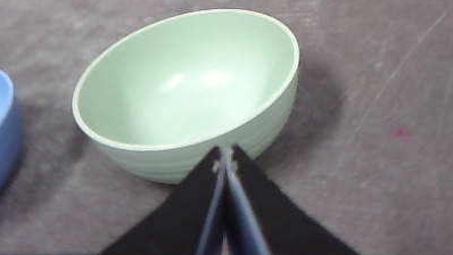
Input: Relative to the hand, does the green bowl at [198, 81] fall on the left or right? Answer in a sentence.
Output: The side of the gripper that the green bowl at [198, 81] is on is the left.
Input: Tell me the distance from the viewpoint to the green bowl at [198, 81]. [cm] Answer in a sentence.
Output: In this image, the depth of the green bowl at [198, 81] is roughly 36.4 cm.
